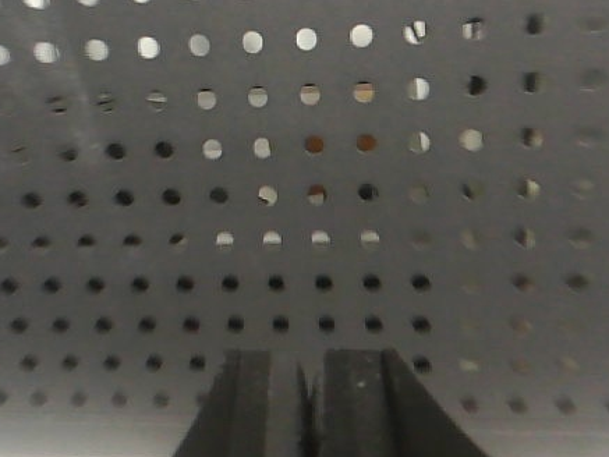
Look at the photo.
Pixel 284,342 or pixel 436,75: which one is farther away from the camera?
The farther one is pixel 284,342.
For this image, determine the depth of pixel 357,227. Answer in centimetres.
About 22.0 centimeters.
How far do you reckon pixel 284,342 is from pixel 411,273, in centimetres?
Around 5.1 centimeters, point to point.
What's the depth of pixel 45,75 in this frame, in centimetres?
Looks like 21.4 centimeters.
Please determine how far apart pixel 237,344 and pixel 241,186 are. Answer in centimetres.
Roughly 5.9 centimeters.
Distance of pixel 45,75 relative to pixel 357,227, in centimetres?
Around 10.8 centimeters.
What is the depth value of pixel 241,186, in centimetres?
The depth is 21.9 centimeters.
